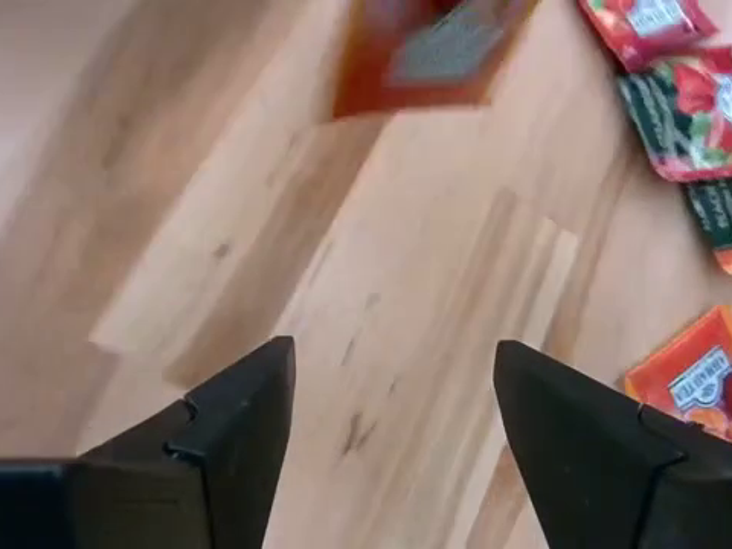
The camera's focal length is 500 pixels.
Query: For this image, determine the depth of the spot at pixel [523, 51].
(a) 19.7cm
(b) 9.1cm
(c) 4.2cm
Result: (a)
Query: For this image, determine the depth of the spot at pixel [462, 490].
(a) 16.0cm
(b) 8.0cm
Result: (a)
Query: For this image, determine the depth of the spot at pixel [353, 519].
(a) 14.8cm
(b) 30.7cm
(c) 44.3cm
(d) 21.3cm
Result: (a)
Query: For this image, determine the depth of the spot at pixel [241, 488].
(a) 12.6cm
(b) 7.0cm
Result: (b)
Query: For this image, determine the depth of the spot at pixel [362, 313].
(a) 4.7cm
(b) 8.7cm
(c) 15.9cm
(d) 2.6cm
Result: (c)
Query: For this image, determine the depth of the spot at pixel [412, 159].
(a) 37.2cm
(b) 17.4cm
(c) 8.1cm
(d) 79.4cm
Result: (b)
